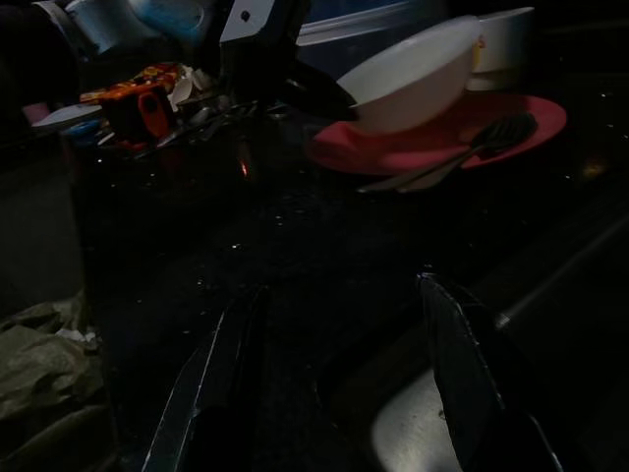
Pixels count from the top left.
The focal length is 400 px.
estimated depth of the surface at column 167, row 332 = 0.211 m.
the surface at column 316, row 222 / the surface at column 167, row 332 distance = 0.122 m.
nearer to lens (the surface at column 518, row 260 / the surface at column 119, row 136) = The surface at column 518, row 260.
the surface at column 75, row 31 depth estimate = 0.273 m.
